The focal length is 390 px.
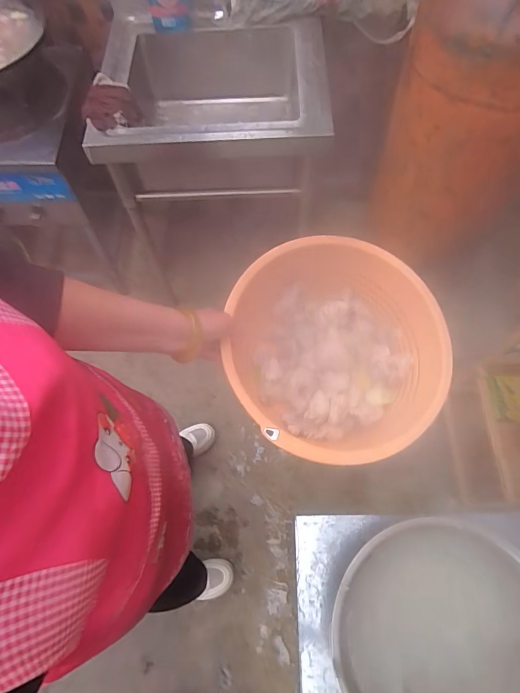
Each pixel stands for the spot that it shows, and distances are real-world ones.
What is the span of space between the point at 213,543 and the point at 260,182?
3.786 ft

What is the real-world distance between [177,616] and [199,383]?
30.86 inches

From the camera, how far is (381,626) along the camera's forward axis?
26.23 inches

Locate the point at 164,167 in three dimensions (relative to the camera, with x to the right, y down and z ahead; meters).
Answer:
(-0.254, -0.471, 1.081)

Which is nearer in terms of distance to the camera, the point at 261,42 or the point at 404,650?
the point at 404,650

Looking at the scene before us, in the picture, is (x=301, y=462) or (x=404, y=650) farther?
(x=301, y=462)

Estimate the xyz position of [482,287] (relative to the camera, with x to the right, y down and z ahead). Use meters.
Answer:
(0.943, -0.239, 1.671)

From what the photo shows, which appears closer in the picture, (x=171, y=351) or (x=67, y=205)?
(x=171, y=351)

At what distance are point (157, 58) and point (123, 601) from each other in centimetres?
146.7

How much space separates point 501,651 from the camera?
60.0 centimetres

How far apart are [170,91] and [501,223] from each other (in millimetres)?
1285

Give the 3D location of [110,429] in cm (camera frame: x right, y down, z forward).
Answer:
(-14.0, 8.0, 36.6)

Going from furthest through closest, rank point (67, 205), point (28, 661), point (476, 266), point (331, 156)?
point (476, 266) → point (331, 156) → point (67, 205) → point (28, 661)

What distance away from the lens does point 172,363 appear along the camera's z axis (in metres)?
1.560

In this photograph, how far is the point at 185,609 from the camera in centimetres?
118.7

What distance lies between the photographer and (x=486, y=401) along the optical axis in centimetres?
109.9

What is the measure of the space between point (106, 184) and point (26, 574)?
1758 millimetres

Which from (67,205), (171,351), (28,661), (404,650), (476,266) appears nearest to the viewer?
(28,661)

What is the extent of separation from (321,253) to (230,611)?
44.80 inches

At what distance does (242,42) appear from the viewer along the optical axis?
1.233 meters

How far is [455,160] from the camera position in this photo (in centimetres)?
97.4

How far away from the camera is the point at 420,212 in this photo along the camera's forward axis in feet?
4.156

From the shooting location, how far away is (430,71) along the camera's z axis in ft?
2.857
